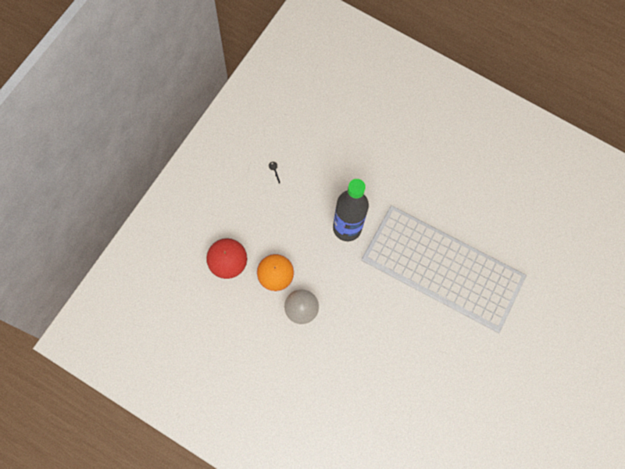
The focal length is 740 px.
What distance is the keyboard near (x=444, y=269) from the camera at? Give it in feet. Digits only.
4.8
Report the depth value at the ball near (x=301, y=306). Give it in feet. Digits only.
4.5
How far is the bottle near (x=351, y=212) from me, looking through this camera? Give it in feet. Digits only.
4.4
What's the depth to the spot at pixel (x=36, y=17)? Give it in feet. Digits only.
8.3
how far is it the spot at pixel (x=426, y=268) to the keyboard near (x=444, y=269)
Give it in feet. Digits only.
0.1
depth of the spot at pixel (x=280, y=270)
Give it in feet. Digits only.
4.6
